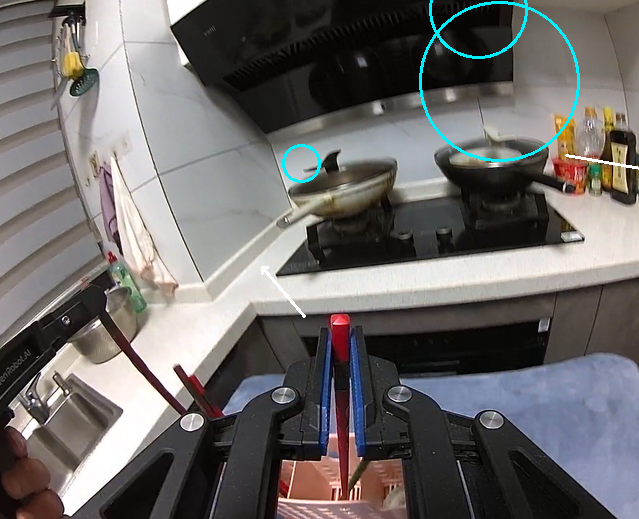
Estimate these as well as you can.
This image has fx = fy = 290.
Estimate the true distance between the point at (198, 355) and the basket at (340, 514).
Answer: about 17.3 inches
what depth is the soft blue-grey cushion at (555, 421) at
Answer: about 9.5 inches
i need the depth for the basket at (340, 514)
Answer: about 7.5 inches
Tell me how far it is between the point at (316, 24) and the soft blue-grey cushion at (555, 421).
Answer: about 36.0 inches
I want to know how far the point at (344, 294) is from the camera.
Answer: about 23.5 inches
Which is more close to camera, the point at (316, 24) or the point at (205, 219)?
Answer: the point at (316, 24)
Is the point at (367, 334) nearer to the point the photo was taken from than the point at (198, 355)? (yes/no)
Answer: no
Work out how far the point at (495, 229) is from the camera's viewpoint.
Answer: about 24.4 inches
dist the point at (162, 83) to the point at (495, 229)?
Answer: about 37.3 inches
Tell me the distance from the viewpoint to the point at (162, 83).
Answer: about 24.3 inches
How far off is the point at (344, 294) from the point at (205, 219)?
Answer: about 17.6 inches
